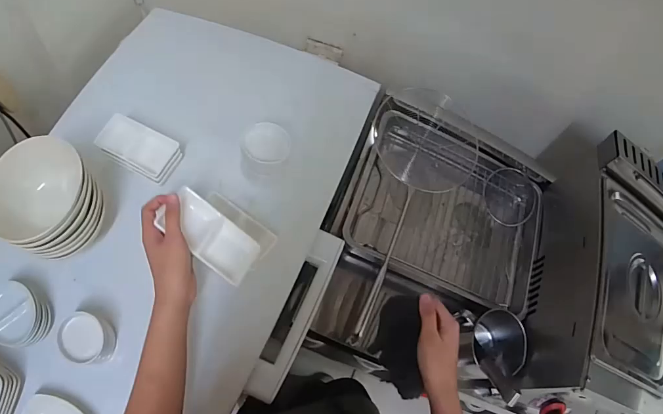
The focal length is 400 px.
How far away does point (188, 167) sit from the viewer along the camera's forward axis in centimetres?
61.3

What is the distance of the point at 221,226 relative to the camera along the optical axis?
481 millimetres

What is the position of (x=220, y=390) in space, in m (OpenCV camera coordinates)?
(-0.150, 0.258, 0.506)

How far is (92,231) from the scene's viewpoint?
0.473 m

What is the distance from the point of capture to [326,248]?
637mm

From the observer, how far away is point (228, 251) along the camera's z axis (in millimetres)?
478

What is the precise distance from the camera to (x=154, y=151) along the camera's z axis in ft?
1.832

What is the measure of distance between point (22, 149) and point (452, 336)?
0.583 metres

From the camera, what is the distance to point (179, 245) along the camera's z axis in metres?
0.422

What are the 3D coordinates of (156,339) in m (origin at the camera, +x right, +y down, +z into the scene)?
(-0.185, 0.142, 0.384)

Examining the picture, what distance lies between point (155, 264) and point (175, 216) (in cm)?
6.0

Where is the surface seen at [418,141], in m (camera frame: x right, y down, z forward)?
(0.181, -0.135, 0.814)

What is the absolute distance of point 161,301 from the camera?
1.314 ft

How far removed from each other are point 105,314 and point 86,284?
61mm

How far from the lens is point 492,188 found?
0.813 metres

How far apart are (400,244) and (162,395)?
59.5 centimetres

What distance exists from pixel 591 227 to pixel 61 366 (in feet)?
3.238

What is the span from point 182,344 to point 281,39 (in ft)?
2.232
